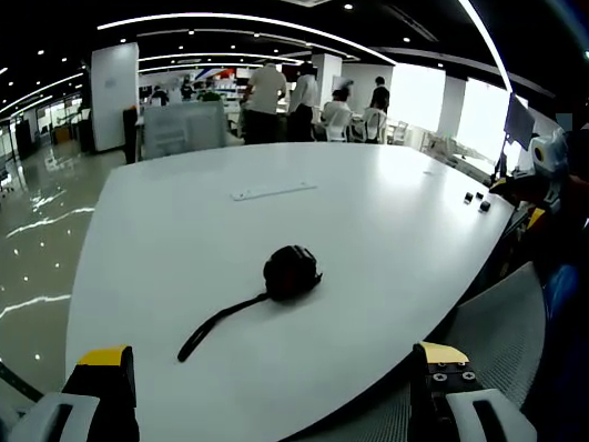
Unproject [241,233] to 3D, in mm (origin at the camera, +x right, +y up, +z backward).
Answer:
(-121, -29, -524)

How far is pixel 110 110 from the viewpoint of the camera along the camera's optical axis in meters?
3.407

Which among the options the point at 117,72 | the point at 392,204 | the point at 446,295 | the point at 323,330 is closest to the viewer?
the point at 323,330

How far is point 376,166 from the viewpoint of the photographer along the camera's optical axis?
1081 mm

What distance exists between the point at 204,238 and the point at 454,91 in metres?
5.439

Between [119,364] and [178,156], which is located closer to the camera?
[119,364]

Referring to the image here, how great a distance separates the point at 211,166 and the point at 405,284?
806 millimetres

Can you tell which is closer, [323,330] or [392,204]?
[323,330]

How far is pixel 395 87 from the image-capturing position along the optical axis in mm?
4692

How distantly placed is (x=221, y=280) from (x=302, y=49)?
7.125 m

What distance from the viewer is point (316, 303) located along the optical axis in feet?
1.247

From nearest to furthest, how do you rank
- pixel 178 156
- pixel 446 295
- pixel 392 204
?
pixel 446 295 → pixel 392 204 → pixel 178 156

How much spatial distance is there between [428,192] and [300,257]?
79.8cm

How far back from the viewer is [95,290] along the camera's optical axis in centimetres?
32.4

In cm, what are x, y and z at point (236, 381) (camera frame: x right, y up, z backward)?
(-7.5, -21.1, -25.2)

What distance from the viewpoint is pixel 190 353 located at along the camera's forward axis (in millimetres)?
274

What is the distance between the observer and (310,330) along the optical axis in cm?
33.4

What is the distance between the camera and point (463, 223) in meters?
0.695

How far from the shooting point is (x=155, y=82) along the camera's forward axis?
4.354 m

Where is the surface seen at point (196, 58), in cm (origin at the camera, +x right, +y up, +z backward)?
(-269.2, 467.7, -510.8)

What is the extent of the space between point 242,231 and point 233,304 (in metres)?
0.205

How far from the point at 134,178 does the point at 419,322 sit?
101.6 centimetres

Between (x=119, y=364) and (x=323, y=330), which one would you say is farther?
(x=323, y=330)
